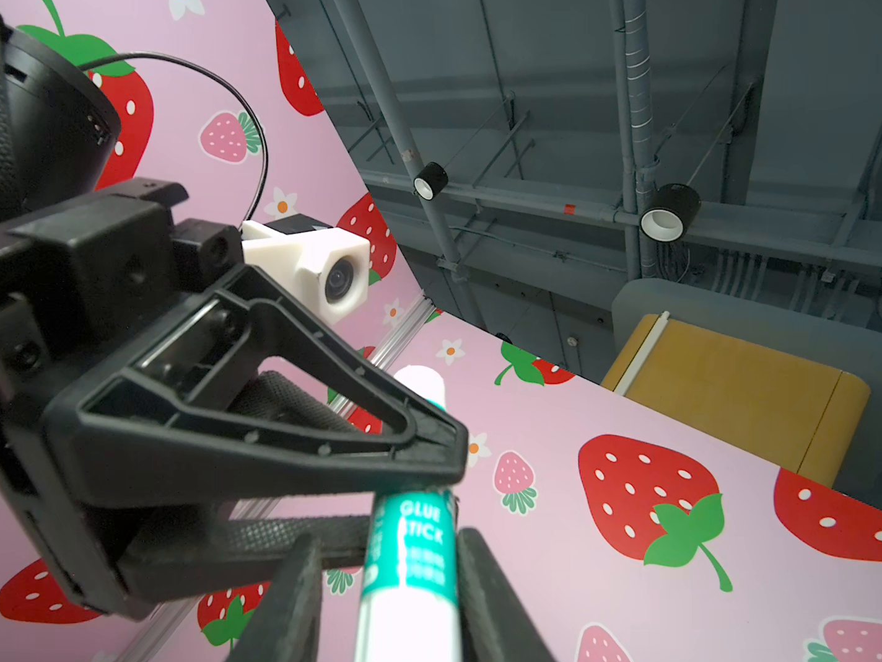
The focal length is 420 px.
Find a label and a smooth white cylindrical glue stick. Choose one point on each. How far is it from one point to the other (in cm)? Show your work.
Label: at (410, 547), depth ≈ 7.9 cm
Smooth white cylindrical glue stick: at (410, 635), depth ≈ 6.7 cm
Gap across the image ≈ 0.7 cm
Depth gap = 7.9 − 6.7 = 1.2 cm
Distance = √(gap across the image² + depth gap²) = √(0.7² + 1.2²) = 1.4 cm
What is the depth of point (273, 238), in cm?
15.3
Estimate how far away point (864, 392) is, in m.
1.486
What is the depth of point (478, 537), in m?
0.091
